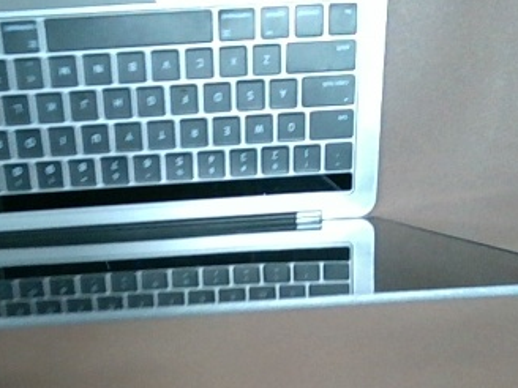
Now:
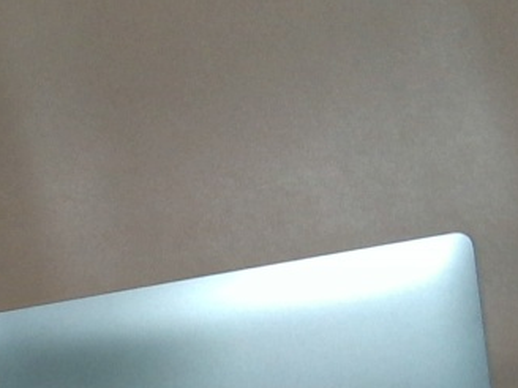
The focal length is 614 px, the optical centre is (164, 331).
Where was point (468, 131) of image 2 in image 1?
out of view
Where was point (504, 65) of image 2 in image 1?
out of view
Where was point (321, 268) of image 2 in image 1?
out of view
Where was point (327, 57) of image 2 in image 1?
out of view
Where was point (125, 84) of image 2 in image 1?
out of view
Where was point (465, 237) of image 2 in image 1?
out of view
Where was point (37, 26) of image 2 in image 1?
out of view
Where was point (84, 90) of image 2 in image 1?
out of view
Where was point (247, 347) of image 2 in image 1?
out of view
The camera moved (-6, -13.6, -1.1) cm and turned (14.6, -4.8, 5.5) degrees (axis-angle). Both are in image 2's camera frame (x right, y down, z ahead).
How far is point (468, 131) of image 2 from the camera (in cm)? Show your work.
Match in image 1: out of view, so can't triangulate
Depth by eye ~ 35.9 cm
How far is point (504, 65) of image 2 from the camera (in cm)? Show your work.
Match in image 1: out of view, so can't triangulate
Depth by eye ~ 35.5 cm
